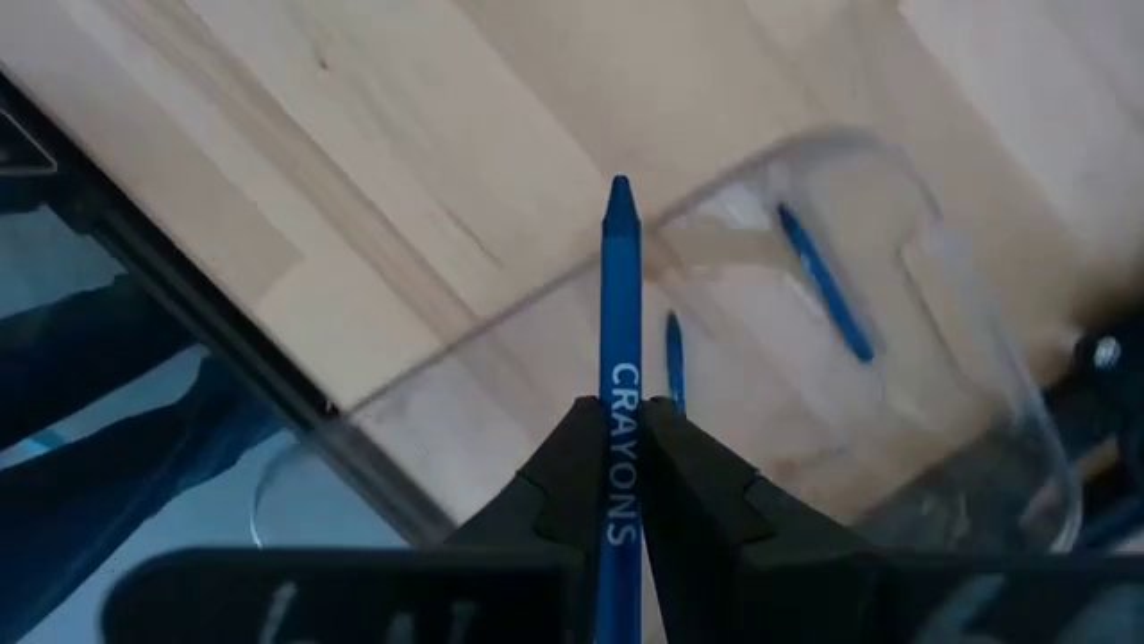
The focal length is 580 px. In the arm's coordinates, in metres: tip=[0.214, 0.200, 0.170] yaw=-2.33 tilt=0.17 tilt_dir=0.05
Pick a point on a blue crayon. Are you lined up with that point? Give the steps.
Blue crayon: at (619, 285)
Spot straight below the gripper: (644, 270)
Gap right in the image ~ -0.003 m
Gap up in the image ~ 0.026 m (measured parallel to the ground, though from here the point appears below the landing spot)
Image right, in the arm's axes = (cos(yaw), sin(yaw)) = (cos(-2.33), sin(-2.33)) = (-0.688, -0.725)
Image up, in the arm's axes = (-sin(yaw), cos(yaw)) = (0.725, -0.688)
Move = gap right * image right + gap up * image up = -0.003 * (-0.688, -0.725) + 0.026 * (0.725, -0.688) = (0.021, -0.016) m
Goal = tip + move = (0.214, 0.200) + (0.021, -0.016) = (0.235, 0.184) m
Distance to move = sqrt(0.021**2 + (-0.016)**2) = 0.026 m
Lined up (within 0.02 m)? 0.026 >= 0.02, so no
